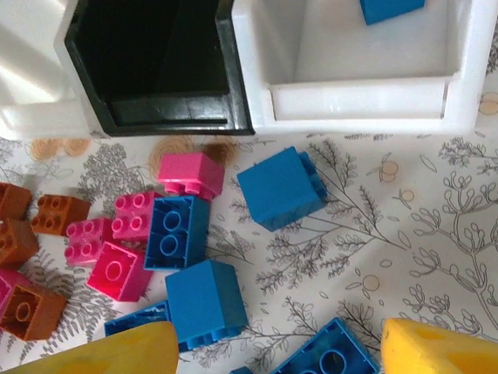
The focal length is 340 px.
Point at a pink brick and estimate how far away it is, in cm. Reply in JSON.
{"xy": [190, 173], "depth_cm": 21.4}
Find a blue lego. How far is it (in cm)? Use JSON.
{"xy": [283, 190], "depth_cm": 19.1}
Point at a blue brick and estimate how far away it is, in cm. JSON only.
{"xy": [331, 365], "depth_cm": 16.9}
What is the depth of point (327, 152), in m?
0.223
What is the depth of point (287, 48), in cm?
22.2
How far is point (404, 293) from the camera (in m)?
0.185
